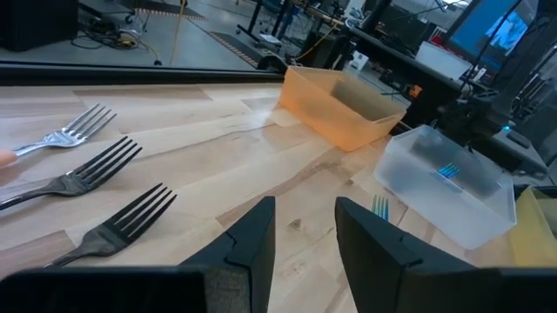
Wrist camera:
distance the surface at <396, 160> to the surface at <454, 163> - 0.254 m
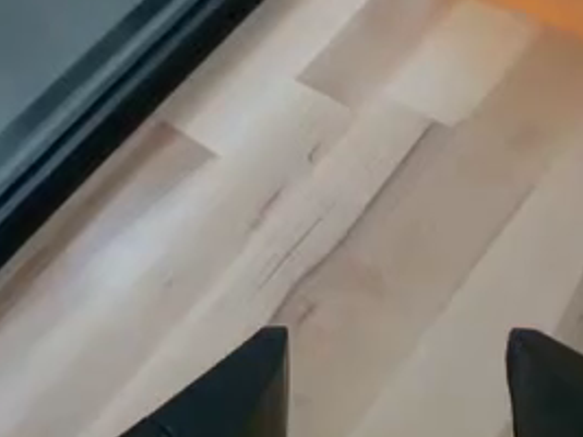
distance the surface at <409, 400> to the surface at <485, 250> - 0.068 m
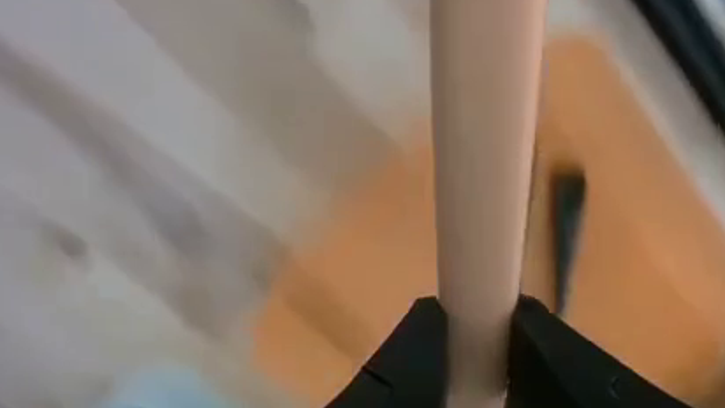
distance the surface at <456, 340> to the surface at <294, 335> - 0.204 m
